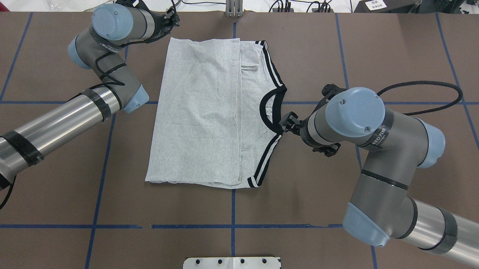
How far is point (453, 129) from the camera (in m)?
0.87
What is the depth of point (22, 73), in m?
0.93
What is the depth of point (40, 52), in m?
0.96
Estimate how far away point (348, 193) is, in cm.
79.3
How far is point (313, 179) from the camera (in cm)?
81.0
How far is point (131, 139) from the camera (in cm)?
85.1
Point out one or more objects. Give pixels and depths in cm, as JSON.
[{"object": "aluminium frame post", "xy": [233, 8], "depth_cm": 99.2}]
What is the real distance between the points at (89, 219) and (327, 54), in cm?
96.1
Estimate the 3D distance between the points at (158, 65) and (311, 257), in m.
0.80
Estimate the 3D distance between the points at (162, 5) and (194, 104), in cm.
60.9
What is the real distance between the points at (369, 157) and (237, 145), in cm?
44.4
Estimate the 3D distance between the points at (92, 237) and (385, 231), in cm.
73.8
